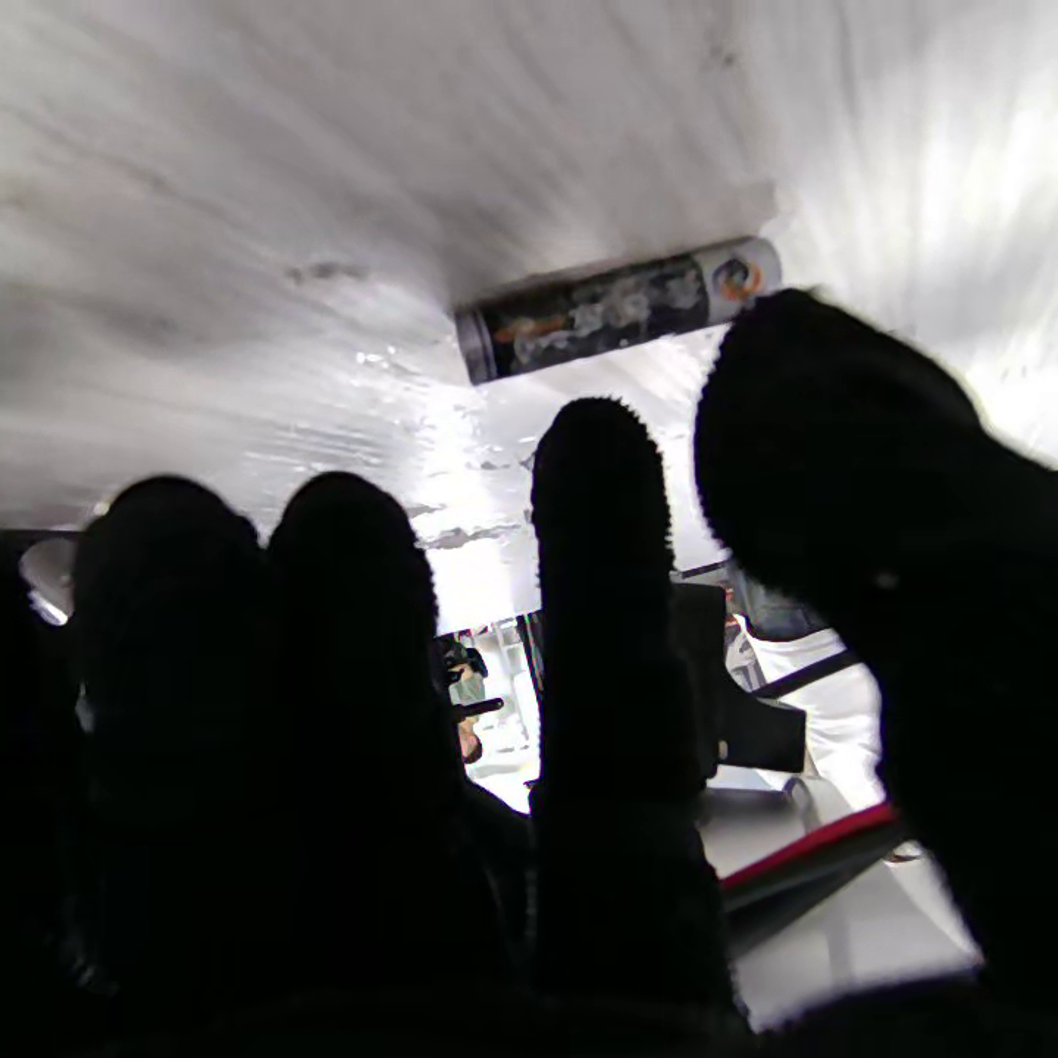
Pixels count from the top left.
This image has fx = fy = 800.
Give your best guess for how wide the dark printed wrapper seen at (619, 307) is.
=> 1.0 centimetres.
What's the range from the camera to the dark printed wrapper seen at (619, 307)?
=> 10.3 centimetres.
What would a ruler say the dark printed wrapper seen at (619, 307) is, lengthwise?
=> 4.3 centimetres.
